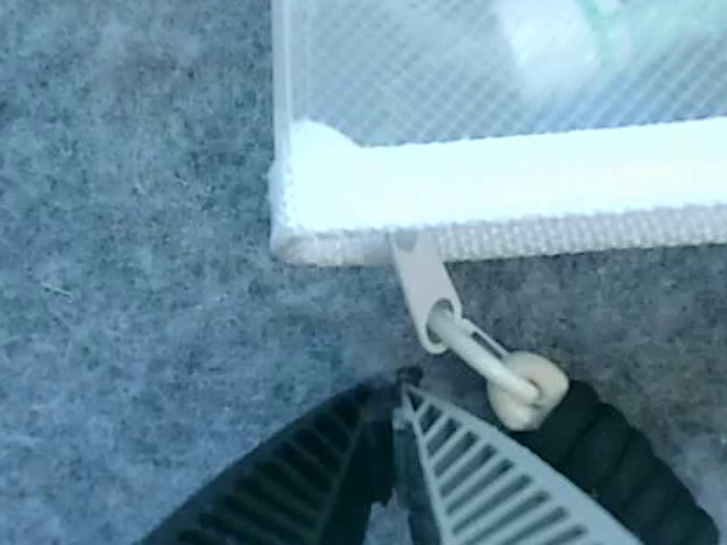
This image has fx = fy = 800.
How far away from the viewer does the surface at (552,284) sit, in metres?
Somewhere near 0.132 metres.

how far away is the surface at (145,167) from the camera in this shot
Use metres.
The surface at (145,167) sits about 0.150 metres away.

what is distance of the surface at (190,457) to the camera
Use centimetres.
About 14.4 centimetres from the camera.

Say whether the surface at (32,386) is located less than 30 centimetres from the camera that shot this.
Yes

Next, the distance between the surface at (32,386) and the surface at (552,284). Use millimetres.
They're about 97 millimetres apart.

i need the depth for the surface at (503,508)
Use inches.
It's 3.8 inches away.

